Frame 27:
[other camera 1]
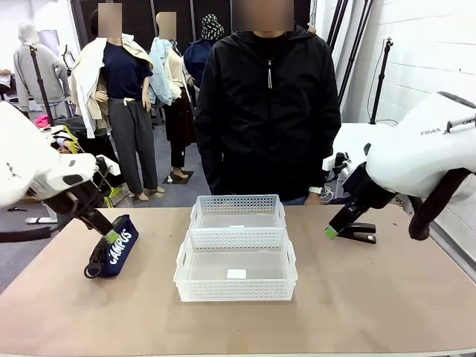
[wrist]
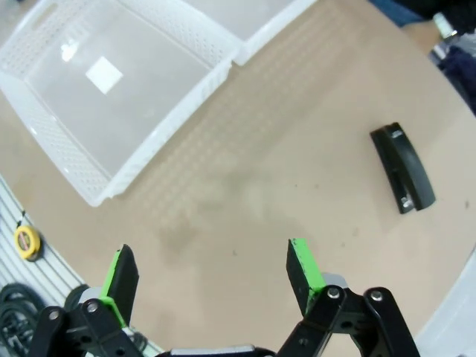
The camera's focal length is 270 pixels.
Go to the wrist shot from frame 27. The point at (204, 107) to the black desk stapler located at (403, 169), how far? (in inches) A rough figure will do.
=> 10 inches
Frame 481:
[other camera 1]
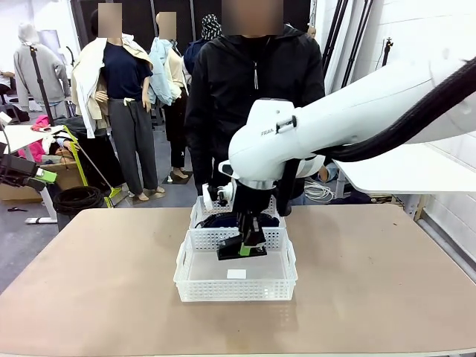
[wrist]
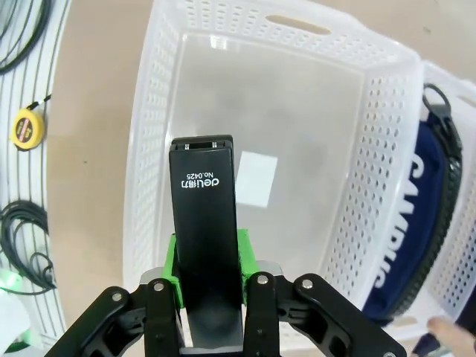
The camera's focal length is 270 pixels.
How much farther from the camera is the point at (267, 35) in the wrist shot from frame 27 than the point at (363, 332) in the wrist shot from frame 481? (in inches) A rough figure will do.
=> 8 inches
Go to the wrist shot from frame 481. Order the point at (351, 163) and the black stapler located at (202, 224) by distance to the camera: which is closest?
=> The black stapler located at (202, 224)
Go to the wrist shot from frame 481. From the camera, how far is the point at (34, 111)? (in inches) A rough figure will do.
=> 13 inches
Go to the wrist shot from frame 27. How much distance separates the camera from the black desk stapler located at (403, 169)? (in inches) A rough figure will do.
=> 11 inches
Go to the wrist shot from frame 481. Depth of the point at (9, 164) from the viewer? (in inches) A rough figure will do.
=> 14 inches
